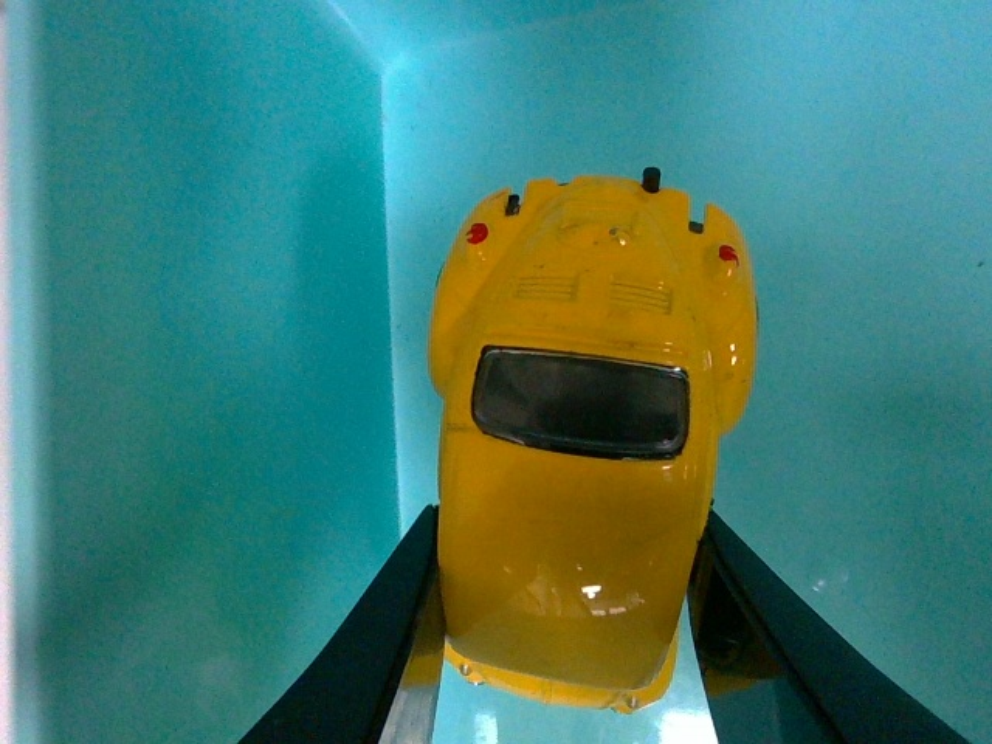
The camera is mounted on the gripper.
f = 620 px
More than 3 inches wide: is that true of the yellow beetle toy? Write 1 for yes and 0 for no. Answer: 0
Compute the real length of the yellow beetle toy. (Unit: inches) Roughly is fine. Answer: 3 inches
